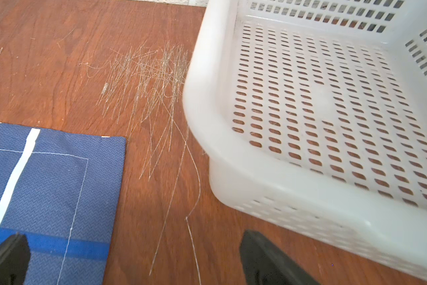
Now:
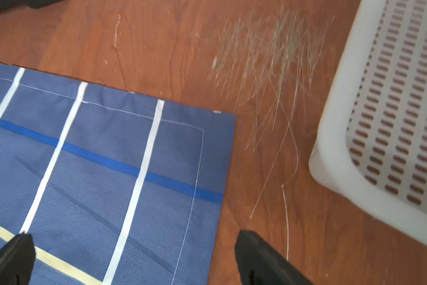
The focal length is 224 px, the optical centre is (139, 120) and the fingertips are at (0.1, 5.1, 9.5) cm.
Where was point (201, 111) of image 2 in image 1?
[87, 138]
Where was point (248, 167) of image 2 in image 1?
[144, 200]
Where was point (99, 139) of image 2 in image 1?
out of view
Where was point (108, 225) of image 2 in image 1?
out of view
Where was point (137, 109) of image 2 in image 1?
[1, 142]
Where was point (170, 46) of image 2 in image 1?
[57, 74]
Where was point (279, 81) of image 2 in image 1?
[171, 101]
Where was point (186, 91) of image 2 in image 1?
[70, 117]
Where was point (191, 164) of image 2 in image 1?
[66, 207]
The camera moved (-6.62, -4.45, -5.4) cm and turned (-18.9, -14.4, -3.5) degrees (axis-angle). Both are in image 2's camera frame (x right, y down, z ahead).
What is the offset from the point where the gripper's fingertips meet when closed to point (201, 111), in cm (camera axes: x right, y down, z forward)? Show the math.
Match in image 1: (87, 138)
Lens distortion: small
Without the rotation = (87, 138) rotated by (18.9, 14.4, 3.5) degrees = (145, 62)
Parallax in x = 145 - 201 = -56 px
Pixels from centre = 145 - 139 = 6 px
Depth = (focal length * move right - pixels from centre * move ahead) / parallax = (224 * (-6.62) - 6 * (-5.4)) / (-56) = (-1482.88 - (-32.4)) / (-56) = -1450.48 / (-56) = 25.9 cm
Right of the camera = (x - centre x) * depth / focal length = (201 - 139) * 25.9 / 224 = 7.2 cm
Down from the camera = (y - centre y) * depth / focal length = (111 - 120) * 25.9 / 224 = -1.0 cm
From the fingertips = (right, down, depth) - fingertips = (7.2, -1.0, 25.9) - (0.1, 5.1, 9.5) = (7.1, -6.1, 16.4) cm
Between the fingers? no
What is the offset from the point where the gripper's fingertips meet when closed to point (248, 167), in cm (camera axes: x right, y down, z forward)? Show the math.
Match in image 1: (144, 200)
Lens distortion: small
Without the rotation = (144, 200) rotated by (18.9, 14.4, 3.5) degrees = (198, 126)
Parallax in x = 198 - 248 = -50 px
Pixels from centre = 198 - 139 = 59 px
Depth = (focal length * move right - pixels from centre * move ahead) / parallax = (224 * (-6.62) - 59 * (-5.4)) / (-50) = (-1482.88 - (-318.6)) / (-50) = -1164.28 / (-50) = 23.3 cm
Right of the camera ≈ 11.4 cm
Down from the camera ≈ 4.5 cm
From the fingertips = (right, down, depth) - fingertips = (11.4, 4.5, 23.3) - (0.1, 5.1, 9.5) = (11.3, -0.6, 13.8) cm
Between the fingers? no
